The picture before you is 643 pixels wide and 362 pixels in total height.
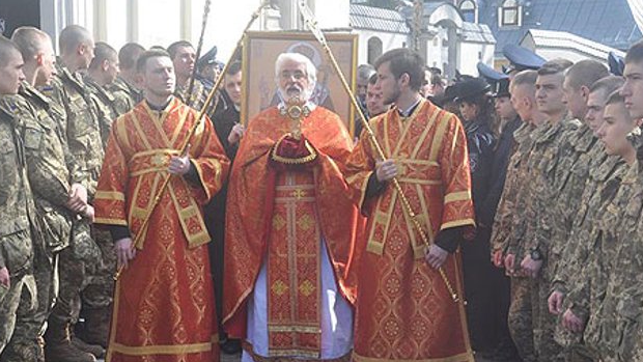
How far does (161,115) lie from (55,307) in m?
1.81

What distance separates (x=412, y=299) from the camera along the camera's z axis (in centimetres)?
524

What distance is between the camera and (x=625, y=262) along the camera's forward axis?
12.2 ft

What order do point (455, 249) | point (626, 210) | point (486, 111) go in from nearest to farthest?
point (626, 210), point (455, 249), point (486, 111)

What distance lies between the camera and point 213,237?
7.24m

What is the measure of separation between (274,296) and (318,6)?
487 inches

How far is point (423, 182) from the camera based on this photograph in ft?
17.3

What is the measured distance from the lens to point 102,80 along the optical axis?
790 centimetres

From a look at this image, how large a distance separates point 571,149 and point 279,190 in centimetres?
166

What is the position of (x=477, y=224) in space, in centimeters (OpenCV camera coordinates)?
(109, 30, 689)

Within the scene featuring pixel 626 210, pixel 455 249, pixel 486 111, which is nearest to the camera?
pixel 626 210

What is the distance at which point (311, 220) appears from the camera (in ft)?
18.5

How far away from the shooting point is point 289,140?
559cm

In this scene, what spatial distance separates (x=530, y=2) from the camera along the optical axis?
46306 mm

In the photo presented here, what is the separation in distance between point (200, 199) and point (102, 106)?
2014 millimetres

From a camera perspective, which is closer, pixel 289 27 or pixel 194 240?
pixel 194 240

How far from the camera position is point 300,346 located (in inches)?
222

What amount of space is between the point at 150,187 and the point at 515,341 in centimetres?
225

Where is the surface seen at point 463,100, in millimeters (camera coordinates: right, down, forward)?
(1028, -588, 7205)

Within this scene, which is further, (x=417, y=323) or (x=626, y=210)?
(x=417, y=323)

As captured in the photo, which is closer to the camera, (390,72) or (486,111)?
(390,72)

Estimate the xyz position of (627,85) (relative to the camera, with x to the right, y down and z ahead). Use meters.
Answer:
(1.20, -0.37, 3.85)

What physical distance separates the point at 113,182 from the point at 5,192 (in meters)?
0.73
